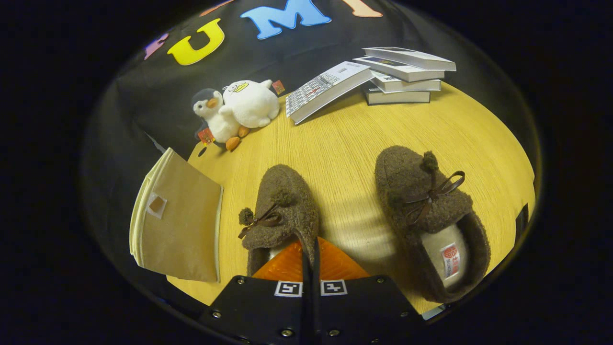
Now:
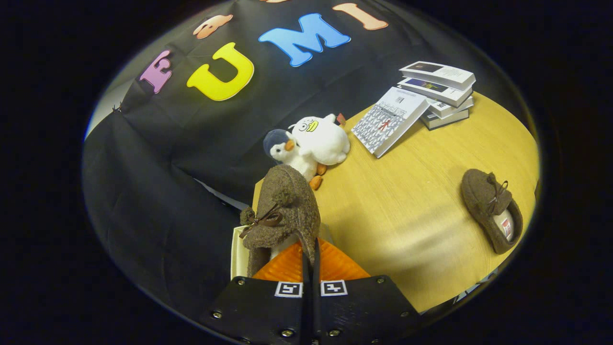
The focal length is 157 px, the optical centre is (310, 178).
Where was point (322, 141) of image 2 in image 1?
[243, 101]
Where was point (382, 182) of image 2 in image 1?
[285, 150]
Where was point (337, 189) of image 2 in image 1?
[247, 152]
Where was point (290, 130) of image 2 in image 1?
[222, 91]
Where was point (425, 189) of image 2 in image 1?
[329, 164]
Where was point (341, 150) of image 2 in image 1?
[265, 114]
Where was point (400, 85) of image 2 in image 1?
[355, 60]
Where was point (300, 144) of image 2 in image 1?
[225, 104]
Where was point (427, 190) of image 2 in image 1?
[332, 165]
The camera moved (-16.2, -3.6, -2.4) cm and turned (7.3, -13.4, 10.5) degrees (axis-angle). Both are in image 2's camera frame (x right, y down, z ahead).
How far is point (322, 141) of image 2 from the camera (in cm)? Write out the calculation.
Same point in image 1: (243, 101)
Lens distortion: too large to triangulate
Depth by eye ≈ 43.9 cm
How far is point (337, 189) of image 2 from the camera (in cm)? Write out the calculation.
Same point in image 1: (247, 152)
Lens distortion: too large to triangulate
Depth by eye ≈ 44.8 cm
